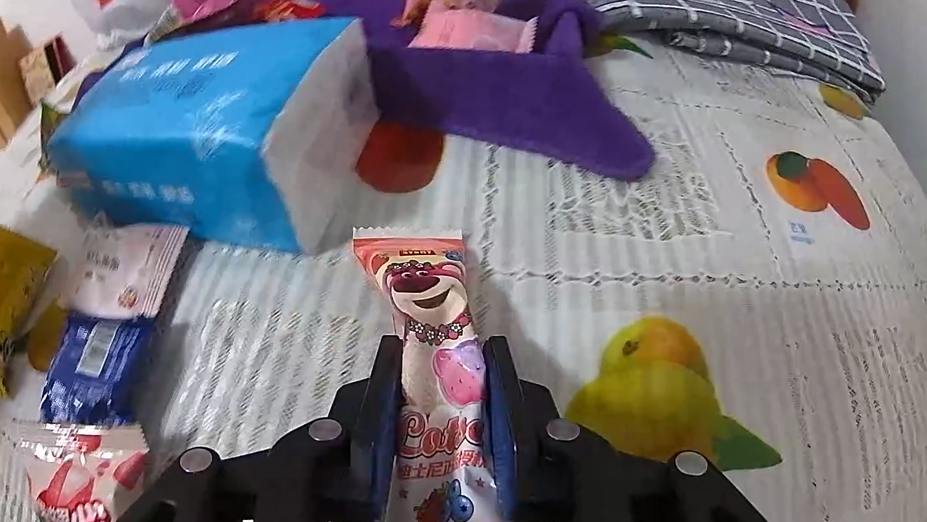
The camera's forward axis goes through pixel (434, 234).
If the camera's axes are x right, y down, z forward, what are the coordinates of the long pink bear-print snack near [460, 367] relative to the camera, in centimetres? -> 0.4, 3.2, 10.3
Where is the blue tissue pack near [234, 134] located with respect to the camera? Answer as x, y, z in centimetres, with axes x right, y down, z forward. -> -6.5, -3.3, 11.7
